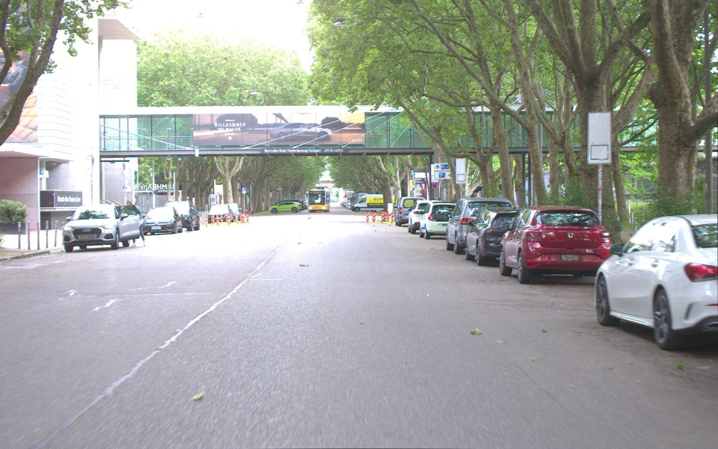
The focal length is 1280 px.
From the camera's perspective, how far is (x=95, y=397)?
33.3 feet

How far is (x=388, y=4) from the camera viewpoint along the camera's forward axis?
50553 mm

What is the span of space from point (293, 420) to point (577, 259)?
1569cm

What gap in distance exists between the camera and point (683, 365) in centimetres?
1247

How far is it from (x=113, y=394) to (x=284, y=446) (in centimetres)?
251

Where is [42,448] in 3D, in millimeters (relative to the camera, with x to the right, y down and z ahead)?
(-1963, 1417, 7999)

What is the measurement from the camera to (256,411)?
942cm

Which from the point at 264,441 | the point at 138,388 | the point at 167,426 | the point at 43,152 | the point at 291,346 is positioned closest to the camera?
the point at 264,441

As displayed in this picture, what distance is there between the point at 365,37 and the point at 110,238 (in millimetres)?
16748

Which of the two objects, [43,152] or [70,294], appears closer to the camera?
[70,294]

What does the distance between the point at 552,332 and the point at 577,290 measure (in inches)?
315

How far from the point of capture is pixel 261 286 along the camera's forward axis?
23054mm

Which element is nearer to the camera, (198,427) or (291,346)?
(198,427)

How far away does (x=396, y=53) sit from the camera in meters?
49.9

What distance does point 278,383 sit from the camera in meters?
11.0

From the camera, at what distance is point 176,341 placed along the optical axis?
1398 centimetres

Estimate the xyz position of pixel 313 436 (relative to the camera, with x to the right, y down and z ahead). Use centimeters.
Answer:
(-28, 142, 845)

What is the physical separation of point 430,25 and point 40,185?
31145 mm

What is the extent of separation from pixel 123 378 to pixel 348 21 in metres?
43.2

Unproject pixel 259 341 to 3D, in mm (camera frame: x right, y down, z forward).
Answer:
(-1074, 1324, 14135)

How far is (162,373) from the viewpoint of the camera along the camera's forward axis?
453 inches

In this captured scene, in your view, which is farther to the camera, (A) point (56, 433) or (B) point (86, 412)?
(B) point (86, 412)

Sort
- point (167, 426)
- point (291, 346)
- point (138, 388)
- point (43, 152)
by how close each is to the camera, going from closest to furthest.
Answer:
1. point (167, 426)
2. point (138, 388)
3. point (291, 346)
4. point (43, 152)
